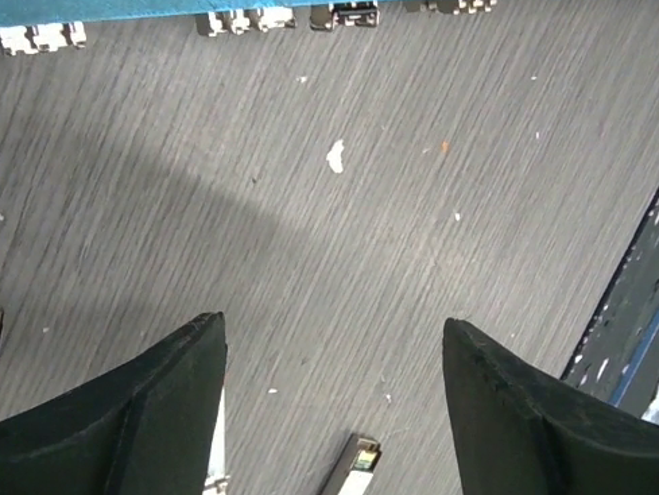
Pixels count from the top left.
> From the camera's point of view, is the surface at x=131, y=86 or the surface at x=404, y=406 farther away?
The surface at x=404, y=406
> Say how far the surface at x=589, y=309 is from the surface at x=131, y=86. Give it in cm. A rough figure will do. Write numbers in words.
Twenty-five centimetres
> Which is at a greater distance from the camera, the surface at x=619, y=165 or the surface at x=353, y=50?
The surface at x=619, y=165
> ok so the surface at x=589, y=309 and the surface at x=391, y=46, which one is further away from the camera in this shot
The surface at x=589, y=309
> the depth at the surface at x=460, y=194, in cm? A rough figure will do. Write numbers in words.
Twenty-two centimetres
